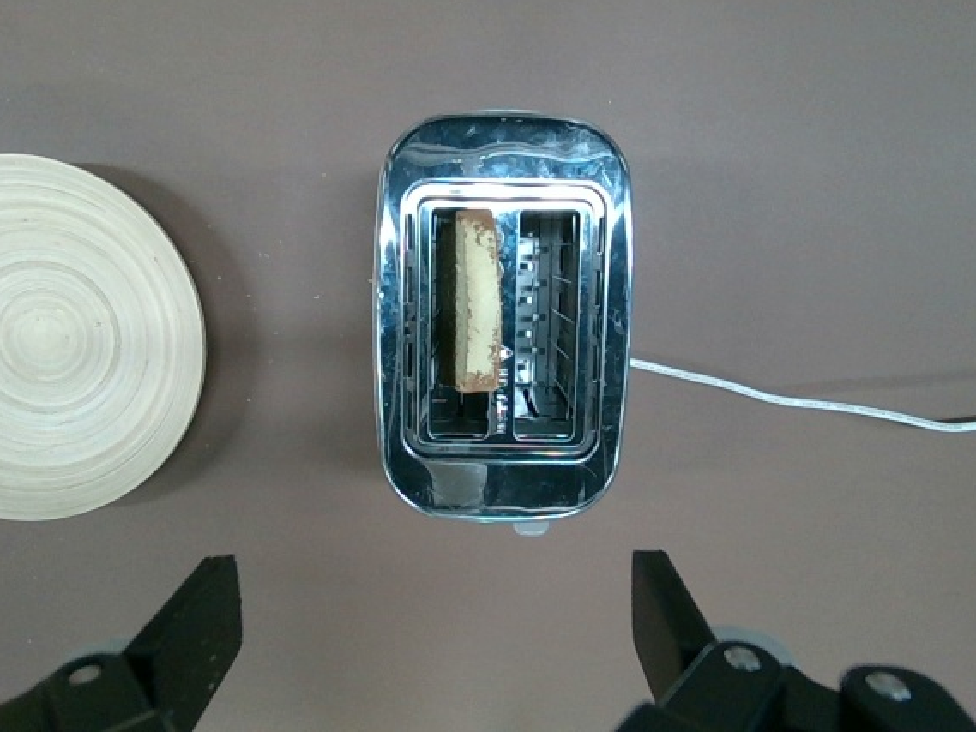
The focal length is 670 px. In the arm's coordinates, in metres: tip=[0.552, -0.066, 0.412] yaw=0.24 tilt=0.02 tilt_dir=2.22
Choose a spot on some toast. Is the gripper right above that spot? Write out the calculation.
Toast: pixel (477, 299)
Spot straight below the gripper: (460, 393)
Offset right in the image ≈ 0.011 m
Offset up in the image ≈ 0.052 m
Image right, in the arm's axes = (cos(yaw), sin(yaw)) = (cos(0.24), sin(0.24)) = (0.971, 0.238)
Image up, in the arm's axes = (-sin(yaw), cos(yaw)) = (-0.238, 0.971)
Move = offset right × image right + offset up × image up = 0.011 × (0.971, 0.238) + 0.052 × (-0.238, 0.971) = (-0.002, 0.053) m
New position = tip + move = (0.552, -0.066) + (-0.002, 0.053) = (0.550, -0.013) m
Length of the move = √((-0.002)² + 0.053²) = 0.053 m
Lined up (within 0.02 m)? 0.053 ≥ 0.02, so no
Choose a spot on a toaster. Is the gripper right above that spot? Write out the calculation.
Toaster: pixel (614, 338)
Spot straight below the gripper: (460, 393)
Offset right in the image ≈ 0.093 m
Offset up in the image ≈ 0.024 m
Image right, in the arm's axes = (cos(yaw), sin(yaw)) = (cos(0.24), sin(0.24)) = (0.971, 0.238)
Image up, in the arm's axes = (-sin(yaw), cos(yaw)) = (-0.238, 0.971)
Move = offset right × image right + offset up × image up = 0.093 × (0.971, 0.238) + 0.024 × (-0.238, 0.971) = (0.085, 0.045) m
New position = tip + move = (0.552, -0.066) + (0.085, 0.045) = (0.637, -0.021) m
Length of the move = √(0.085² + 0.045²) = 0.096 m
Lined up (within 0.02 m)? 0.096 ≥ 0.02, so no
